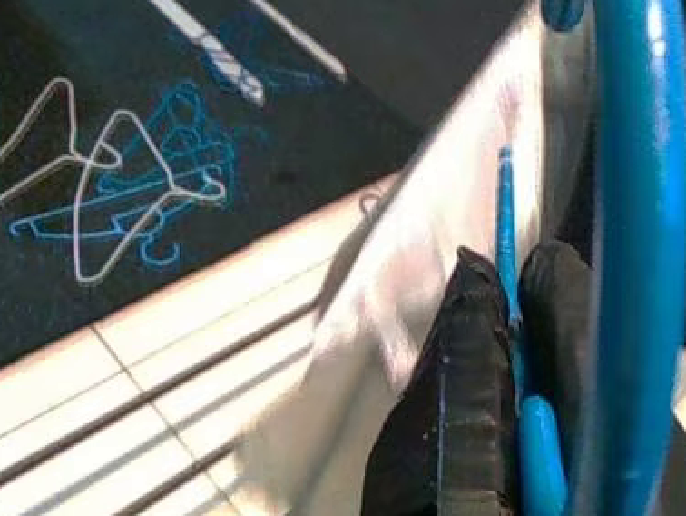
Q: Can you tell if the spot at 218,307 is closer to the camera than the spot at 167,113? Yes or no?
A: yes
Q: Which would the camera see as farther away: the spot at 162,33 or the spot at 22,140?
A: the spot at 162,33
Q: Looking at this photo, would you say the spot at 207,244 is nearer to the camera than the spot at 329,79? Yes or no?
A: yes
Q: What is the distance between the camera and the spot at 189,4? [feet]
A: ~5.1 ft
